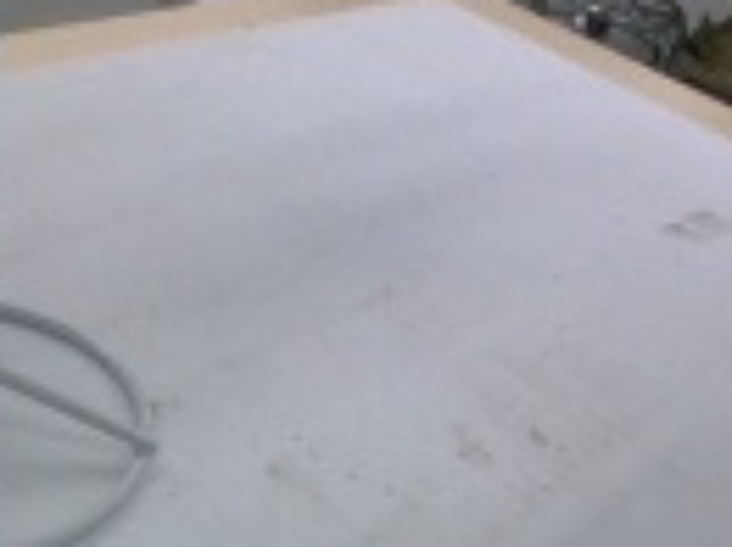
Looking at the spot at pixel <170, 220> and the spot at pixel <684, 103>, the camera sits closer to the spot at pixel <170, 220>.
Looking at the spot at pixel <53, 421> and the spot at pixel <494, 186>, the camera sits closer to the spot at pixel <53, 421>.
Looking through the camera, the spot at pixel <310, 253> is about 0.544 m away.
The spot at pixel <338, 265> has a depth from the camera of 0.540 m.
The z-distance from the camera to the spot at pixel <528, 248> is 0.594 m.
